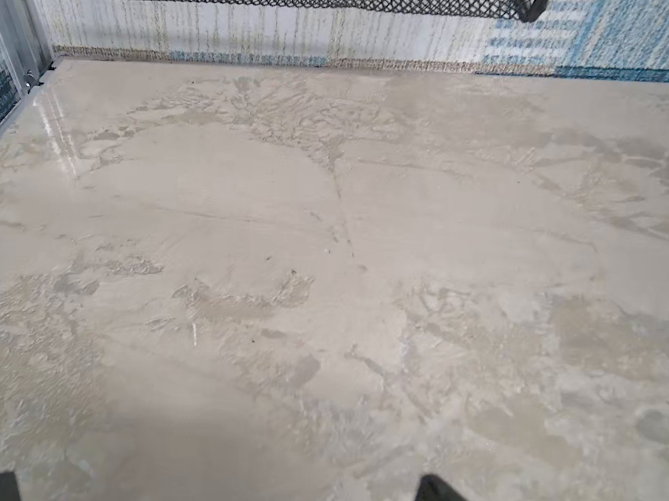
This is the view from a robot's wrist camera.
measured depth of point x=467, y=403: 20.1 cm.
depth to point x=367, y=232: 26.0 cm.
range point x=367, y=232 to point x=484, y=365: 8.9 cm.
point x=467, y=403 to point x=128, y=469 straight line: 14.8 cm.
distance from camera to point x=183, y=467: 15.5 cm.
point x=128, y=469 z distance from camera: 14.9 cm.
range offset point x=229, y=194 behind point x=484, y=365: 4.8 cm.
